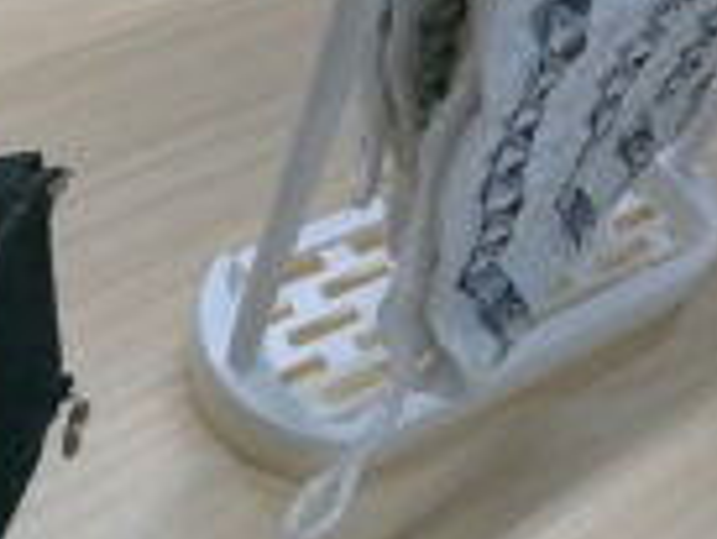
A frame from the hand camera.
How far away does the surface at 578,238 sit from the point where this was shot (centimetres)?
Roughly 26.1 centimetres.
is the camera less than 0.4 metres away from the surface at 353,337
Yes.
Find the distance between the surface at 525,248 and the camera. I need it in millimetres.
Roughly 248 millimetres.
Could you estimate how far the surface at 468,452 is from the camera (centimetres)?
Roughly 30.8 centimetres.
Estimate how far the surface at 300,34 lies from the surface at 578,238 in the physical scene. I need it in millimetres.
Roughly 157 millimetres.
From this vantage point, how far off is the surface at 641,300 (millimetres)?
Roughly 320 millimetres.
